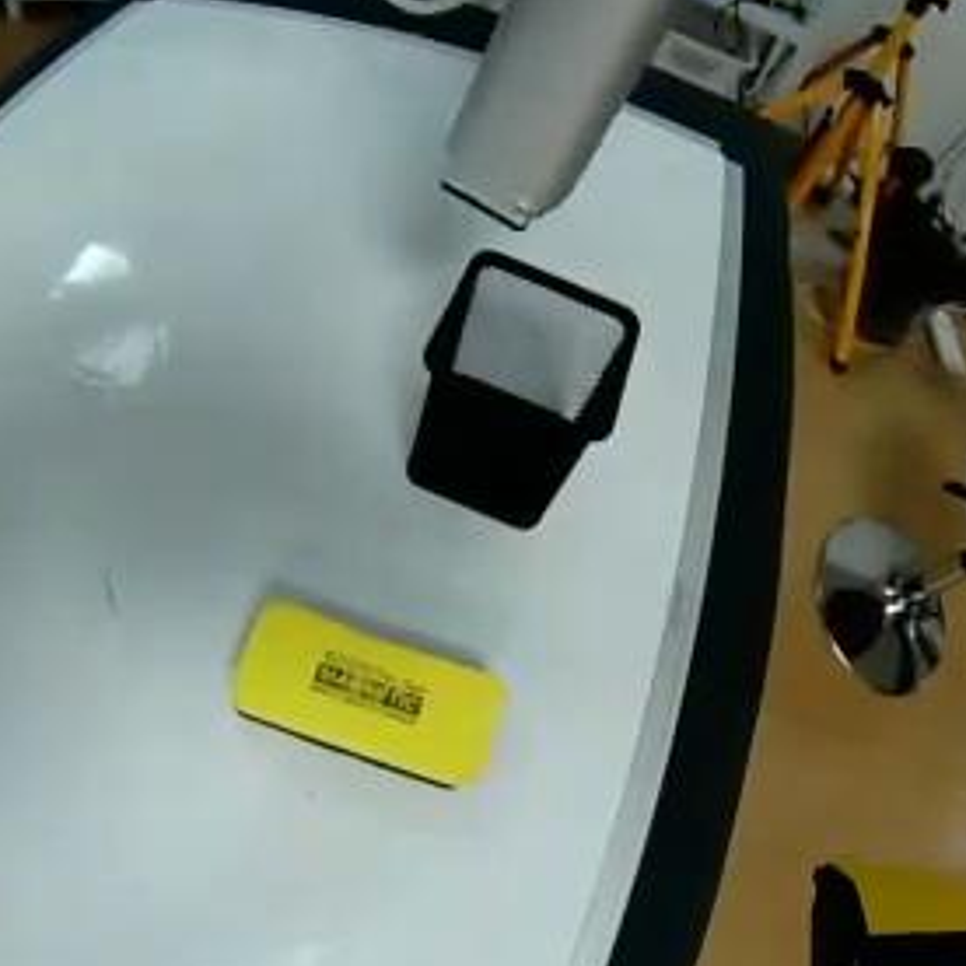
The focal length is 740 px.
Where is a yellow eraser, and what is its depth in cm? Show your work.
Location: (327, 680)
Opposite edges: (242, 651), (490, 738)
Size in the image = √((490 − 242)² + (738 − 651)²) = 263 px
True size ≈ 10.9 cm
Depth = focal length × true size / size in the image = 740 × 10.9 / 263 = 30.7 cm
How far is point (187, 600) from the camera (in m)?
0.335
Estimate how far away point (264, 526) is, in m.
0.353
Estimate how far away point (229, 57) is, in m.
0.507
